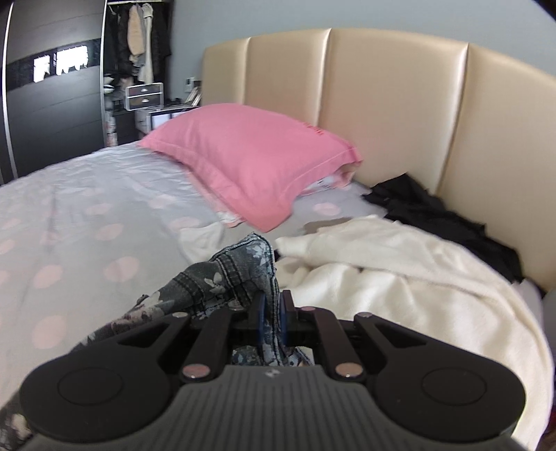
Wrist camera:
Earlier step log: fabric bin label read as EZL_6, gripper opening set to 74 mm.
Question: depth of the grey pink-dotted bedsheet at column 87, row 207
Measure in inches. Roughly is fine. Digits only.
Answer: 22

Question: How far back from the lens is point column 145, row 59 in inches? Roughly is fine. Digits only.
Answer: 63

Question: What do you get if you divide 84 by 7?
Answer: Dividing 84 by 7 gives 12.

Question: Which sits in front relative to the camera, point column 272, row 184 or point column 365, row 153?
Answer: point column 272, row 184

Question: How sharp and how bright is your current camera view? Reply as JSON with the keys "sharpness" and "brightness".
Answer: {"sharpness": "slightly soft", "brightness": "well lit"}

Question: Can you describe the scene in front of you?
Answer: I'm looking across a bed in a bedroom, with a padded cream headboard along one side. Some rumpled fabric, including a dark patterned piece and a fluffy white one, lies on the bed. My black gripper is in the foreground, and some clothes are hanging in the background.

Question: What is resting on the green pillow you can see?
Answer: The pillow is pink, not green, and nothing appears to be resting on top of it.

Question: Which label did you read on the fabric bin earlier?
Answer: EZL_6

